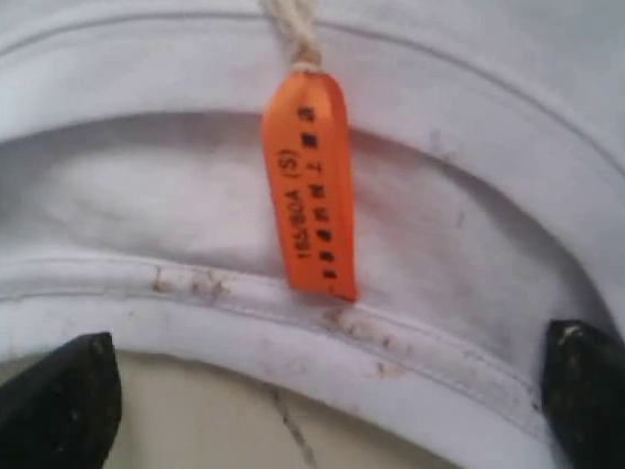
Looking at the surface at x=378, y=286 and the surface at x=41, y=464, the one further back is the surface at x=378, y=286.
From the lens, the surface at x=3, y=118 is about 110 mm away.
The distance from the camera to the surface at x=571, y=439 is 109 mm.
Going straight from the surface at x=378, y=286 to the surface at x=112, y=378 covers 60 mm.
